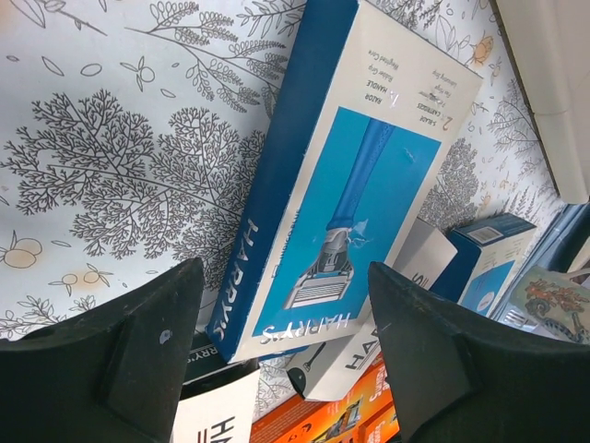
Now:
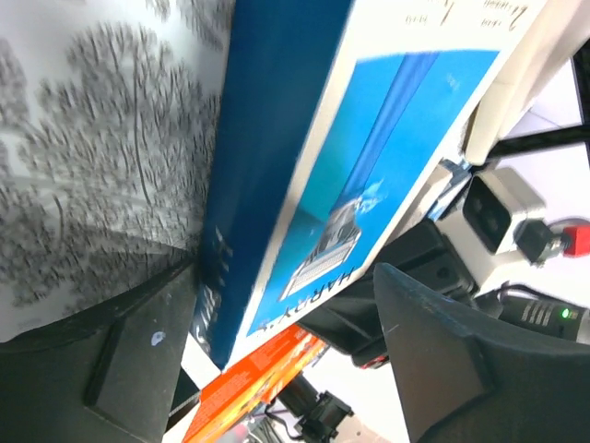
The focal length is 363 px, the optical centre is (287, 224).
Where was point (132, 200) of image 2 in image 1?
[205, 200]
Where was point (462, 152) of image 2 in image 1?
[555, 192]
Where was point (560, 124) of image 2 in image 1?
out of view
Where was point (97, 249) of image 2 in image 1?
[187, 229]
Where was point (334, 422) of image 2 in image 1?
out of view
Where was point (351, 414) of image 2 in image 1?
out of view
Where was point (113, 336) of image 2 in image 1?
on the gripper
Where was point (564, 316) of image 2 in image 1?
out of view
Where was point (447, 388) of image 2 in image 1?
on the gripper
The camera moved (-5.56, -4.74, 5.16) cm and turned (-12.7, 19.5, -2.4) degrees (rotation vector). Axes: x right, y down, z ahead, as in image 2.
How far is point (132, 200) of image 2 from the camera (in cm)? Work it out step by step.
Match in image 1: (205, 200)
Lens distortion: small
Without the rotation = (205, 200) rotated by (12.7, -19.5, 2.4) degrees = (53, 98)
Shift in y = 98 - 200 = -102 px
Pixels from centre = 98 - 224 = -126 px
Depth = (focal length * move down - pixels from centre * move ahead) / shift = (363 * (-4.74) - (-126) * 5.16) / (-102) = (-1720.62 - (-650.16)) / (-102) = -1070.46 / (-102) = 10.5 cm
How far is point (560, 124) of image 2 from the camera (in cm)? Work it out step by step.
Match in image 1: out of view, so can't triangulate
Depth: about 81.5 cm
